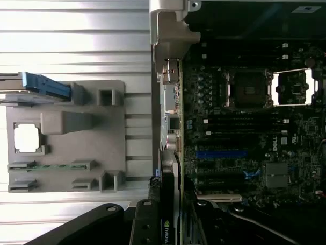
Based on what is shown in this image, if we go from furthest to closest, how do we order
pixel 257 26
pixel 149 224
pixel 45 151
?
pixel 45 151 → pixel 257 26 → pixel 149 224

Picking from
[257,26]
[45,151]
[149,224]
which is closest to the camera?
[149,224]

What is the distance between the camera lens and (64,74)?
0.399 meters

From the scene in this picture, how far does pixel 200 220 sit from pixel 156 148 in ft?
0.999

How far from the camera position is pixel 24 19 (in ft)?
1.293

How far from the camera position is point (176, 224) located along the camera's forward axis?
0.136m

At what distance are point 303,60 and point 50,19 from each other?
1.584 ft

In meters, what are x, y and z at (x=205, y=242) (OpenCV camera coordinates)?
(0.015, 0.042, 0.073)

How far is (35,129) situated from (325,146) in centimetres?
54.7

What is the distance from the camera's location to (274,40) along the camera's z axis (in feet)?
1.270

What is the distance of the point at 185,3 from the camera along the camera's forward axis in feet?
0.776

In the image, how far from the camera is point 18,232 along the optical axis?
0.403m

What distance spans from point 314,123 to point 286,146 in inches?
2.74

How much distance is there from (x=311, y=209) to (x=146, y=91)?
1.238ft

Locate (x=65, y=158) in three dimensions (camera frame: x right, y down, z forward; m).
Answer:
(-0.184, 0.068, 0.395)

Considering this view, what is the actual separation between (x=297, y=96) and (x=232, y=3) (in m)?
0.245

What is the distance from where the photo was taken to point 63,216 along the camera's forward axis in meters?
0.403

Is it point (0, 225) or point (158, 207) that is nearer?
point (158, 207)

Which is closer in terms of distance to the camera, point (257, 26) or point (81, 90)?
point (257, 26)

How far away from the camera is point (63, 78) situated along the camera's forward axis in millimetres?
399

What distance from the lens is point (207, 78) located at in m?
0.388

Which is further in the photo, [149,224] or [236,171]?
[236,171]

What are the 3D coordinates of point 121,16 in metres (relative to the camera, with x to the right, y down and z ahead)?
(-0.079, -0.200, 0.399)
